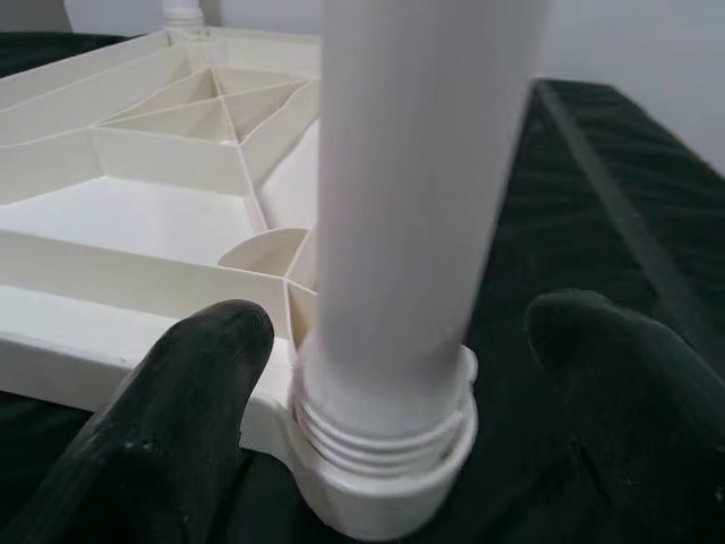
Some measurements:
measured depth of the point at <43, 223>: 0.24 m
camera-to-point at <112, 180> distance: 0.28 m
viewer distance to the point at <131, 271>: 0.16 m
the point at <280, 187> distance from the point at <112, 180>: 0.11 m
